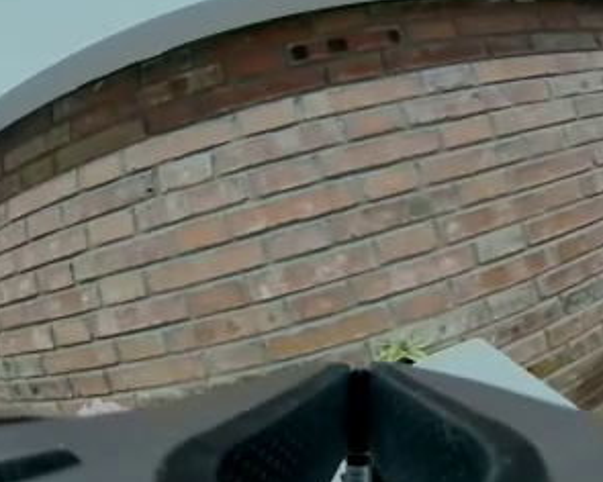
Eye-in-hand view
the spot at column 144, row 309 to the spot at column 446, row 431 depth separation: 20 inches
depth to the spot at column 430, row 164: 21 inches
camera range to the spot at column 407, row 66: 21 inches
closest between the spot at column 462, row 419 and the spot at column 573, row 154: The spot at column 462, row 419
